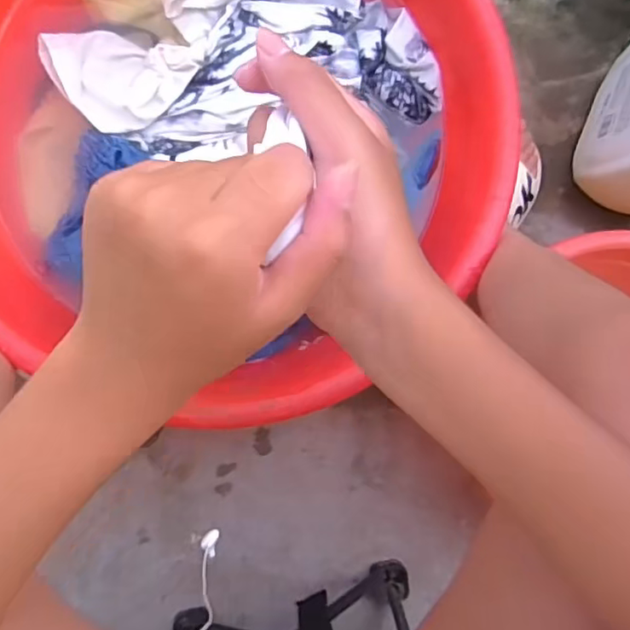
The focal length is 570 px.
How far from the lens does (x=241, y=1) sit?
594 mm

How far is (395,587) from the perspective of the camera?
2.216 ft

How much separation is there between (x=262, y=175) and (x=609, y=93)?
2.364 ft

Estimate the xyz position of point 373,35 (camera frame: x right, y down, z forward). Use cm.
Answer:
(6.3, -30.9, 61.3)

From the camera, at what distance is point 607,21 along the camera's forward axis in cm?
77.4

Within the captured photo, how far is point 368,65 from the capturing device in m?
0.609

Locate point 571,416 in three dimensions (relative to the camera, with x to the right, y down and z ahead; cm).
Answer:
(10.5, 4.1, 23.9)

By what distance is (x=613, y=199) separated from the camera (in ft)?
2.300

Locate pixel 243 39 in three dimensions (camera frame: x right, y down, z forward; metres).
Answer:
(-0.077, -0.294, 0.588)

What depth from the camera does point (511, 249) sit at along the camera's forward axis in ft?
1.712

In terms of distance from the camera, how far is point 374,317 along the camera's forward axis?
0.723 ft

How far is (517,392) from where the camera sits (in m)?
0.235

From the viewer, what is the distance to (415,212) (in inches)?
24.74
